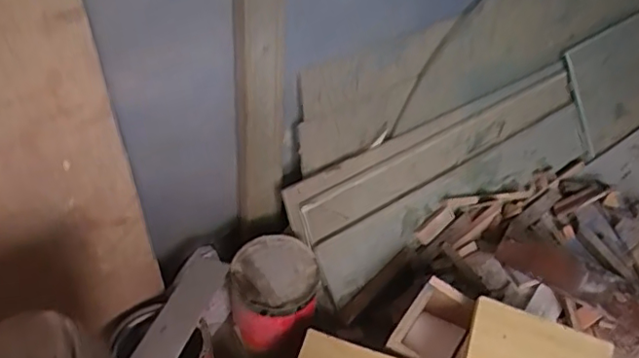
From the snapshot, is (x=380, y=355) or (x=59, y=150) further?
(x=380, y=355)

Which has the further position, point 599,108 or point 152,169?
point 599,108

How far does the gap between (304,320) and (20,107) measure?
56.8 cm

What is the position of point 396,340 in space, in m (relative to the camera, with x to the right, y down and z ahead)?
(0.131, 0.275, 0.985)

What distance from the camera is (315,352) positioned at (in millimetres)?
915

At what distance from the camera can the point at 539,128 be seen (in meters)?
1.46

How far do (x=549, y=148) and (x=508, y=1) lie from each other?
0.40 metres

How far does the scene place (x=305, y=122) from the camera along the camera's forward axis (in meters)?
1.11

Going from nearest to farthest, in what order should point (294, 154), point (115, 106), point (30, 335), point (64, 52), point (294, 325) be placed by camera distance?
1. point (30, 335)
2. point (64, 52)
3. point (115, 106)
4. point (294, 325)
5. point (294, 154)

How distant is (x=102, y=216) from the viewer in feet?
2.78

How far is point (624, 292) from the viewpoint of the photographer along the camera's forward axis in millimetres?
1148

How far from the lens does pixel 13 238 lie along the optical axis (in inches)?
28.86

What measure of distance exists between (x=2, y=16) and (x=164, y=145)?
40.0 cm

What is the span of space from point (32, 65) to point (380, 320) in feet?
2.45

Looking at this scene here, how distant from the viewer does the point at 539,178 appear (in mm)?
1417

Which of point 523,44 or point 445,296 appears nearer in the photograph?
point 445,296

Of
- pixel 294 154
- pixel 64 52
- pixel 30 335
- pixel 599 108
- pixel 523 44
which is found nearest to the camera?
pixel 30 335

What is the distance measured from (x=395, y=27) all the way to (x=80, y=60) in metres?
0.66

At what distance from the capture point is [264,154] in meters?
1.08

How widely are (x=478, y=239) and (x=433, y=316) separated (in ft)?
0.95

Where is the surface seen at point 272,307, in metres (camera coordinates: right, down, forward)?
(-0.078, 0.212, 0.955)

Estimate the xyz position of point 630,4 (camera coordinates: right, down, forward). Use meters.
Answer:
(0.844, -0.474, 1.579)

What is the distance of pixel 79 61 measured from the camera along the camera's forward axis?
720 mm
